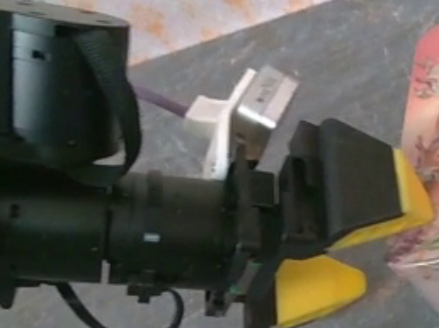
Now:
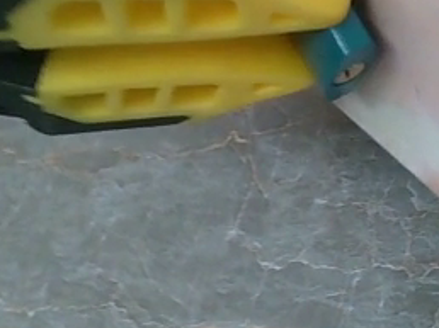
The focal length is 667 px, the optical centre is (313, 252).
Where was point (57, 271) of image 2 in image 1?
out of view
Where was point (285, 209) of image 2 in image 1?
out of view
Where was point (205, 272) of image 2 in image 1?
out of view
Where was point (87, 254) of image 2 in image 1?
out of view
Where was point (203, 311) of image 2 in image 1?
out of view
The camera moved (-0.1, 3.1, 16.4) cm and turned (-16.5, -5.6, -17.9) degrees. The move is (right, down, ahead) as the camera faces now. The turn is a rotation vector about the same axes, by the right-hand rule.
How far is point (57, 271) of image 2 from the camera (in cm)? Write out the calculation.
Match in image 1: out of view, so can't triangulate
Depth by eye ≈ 31.0 cm
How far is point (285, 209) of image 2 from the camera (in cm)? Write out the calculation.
Match in image 1: out of view, so can't triangulate
Depth by eye ≈ 26.3 cm
